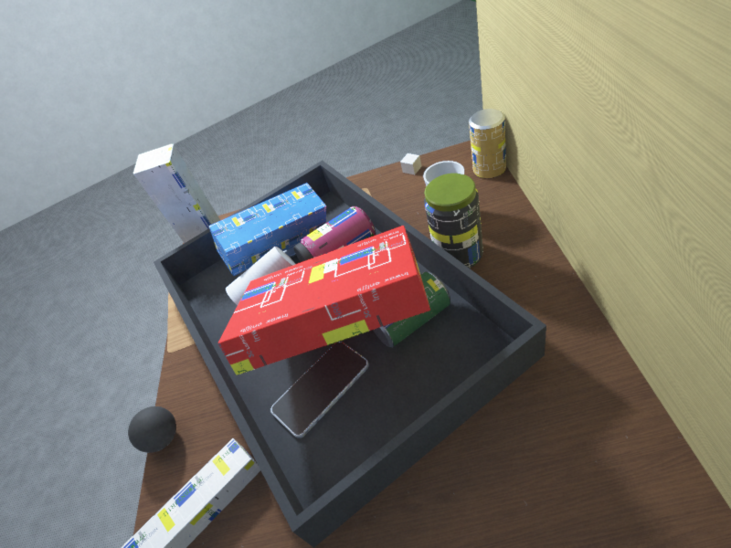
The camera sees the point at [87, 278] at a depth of 252 cm.
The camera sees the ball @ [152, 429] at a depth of 68 cm.
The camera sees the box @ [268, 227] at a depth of 85 cm.
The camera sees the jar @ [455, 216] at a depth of 72 cm.
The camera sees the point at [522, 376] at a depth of 66 cm.
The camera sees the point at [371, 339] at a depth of 76 cm.
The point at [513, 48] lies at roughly 75 cm from the camera.
